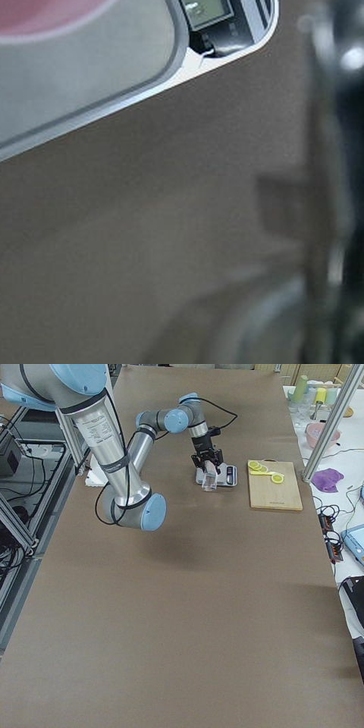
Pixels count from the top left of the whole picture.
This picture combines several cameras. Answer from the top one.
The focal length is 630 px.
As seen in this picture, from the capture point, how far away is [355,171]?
190 millimetres

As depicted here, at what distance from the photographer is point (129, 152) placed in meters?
0.284

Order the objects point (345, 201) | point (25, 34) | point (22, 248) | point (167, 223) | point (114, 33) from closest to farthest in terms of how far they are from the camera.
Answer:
point (25, 34)
point (345, 201)
point (114, 33)
point (22, 248)
point (167, 223)

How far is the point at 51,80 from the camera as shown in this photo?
232 mm

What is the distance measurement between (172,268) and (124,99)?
0.304 ft

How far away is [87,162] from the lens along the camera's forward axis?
27.8 centimetres

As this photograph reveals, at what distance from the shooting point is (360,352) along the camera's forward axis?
14.5 cm

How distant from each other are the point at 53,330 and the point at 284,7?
0.611ft

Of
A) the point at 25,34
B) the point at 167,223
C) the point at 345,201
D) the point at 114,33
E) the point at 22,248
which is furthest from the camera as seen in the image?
the point at 167,223

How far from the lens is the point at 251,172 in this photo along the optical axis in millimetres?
309

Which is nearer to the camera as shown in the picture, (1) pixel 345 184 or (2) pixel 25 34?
(2) pixel 25 34

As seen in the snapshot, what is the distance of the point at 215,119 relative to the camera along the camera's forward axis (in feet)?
0.978

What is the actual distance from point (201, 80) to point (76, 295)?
0.113 meters

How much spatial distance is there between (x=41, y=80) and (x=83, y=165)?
56 millimetres

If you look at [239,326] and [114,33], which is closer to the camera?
[239,326]

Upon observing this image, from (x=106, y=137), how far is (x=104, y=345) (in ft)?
0.313

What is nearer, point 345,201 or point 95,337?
point 345,201

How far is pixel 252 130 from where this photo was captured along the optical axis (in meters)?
0.306

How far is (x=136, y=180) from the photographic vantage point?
287mm

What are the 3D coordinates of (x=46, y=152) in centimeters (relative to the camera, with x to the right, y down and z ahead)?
(-5.6, -1.2, 27.1)

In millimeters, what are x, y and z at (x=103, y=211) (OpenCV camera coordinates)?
(-34, 13, 283)

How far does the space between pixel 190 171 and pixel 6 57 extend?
0.103m

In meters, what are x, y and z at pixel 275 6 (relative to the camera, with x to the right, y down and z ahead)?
(0.042, -0.079, 0.281)
